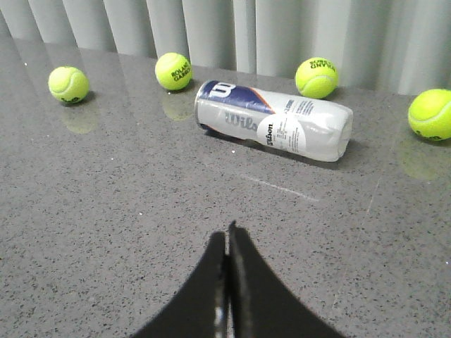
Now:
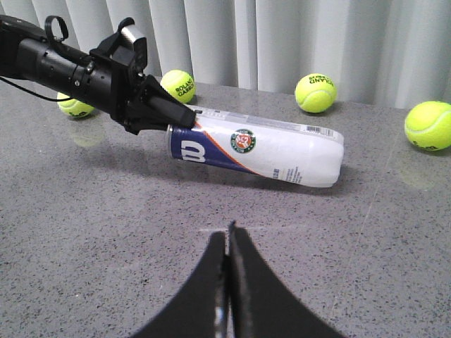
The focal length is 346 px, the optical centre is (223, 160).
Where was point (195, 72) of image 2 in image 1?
[192, 56]
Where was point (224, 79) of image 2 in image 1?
[222, 63]
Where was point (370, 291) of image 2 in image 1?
[370, 290]
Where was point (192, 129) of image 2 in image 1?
moved
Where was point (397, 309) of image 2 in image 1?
[398, 308]
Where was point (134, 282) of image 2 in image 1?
[130, 280]
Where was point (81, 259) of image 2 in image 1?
[75, 255]
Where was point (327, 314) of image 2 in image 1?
[326, 314]
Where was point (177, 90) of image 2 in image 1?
[172, 75]
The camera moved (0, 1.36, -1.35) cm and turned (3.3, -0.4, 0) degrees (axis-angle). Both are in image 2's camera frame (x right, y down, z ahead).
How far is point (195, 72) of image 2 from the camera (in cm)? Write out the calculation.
Match in image 1: (192, 56)
Lens distortion: small
Without the rotation = (192, 56) rotated by (-3.3, 0.4, 0) degrees = (195, 77)
Parallax in y = 77 − 72 = 5 px, too small to triangulate
Depth by eye ≈ 80.2 cm
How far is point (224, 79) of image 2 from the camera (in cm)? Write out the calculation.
Match in image 1: (222, 63)
Lens distortion: small
Without the rotation = (222, 63) rotated by (-3.3, 0.4, 0) degrees = (224, 84)
Parallax in y = 84 − 79 = 5 px, too small to triangulate
Depth by eye ≈ 78.2 cm
